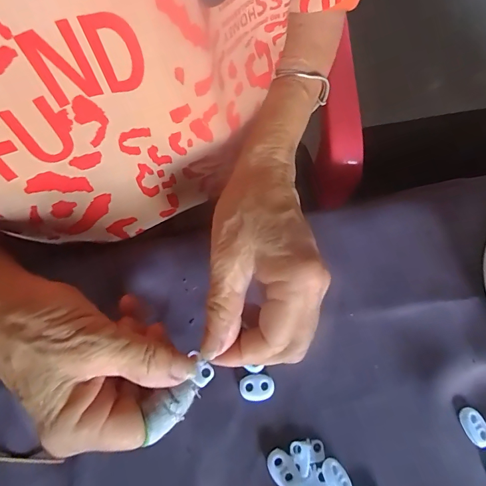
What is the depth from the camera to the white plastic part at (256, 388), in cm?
25.4
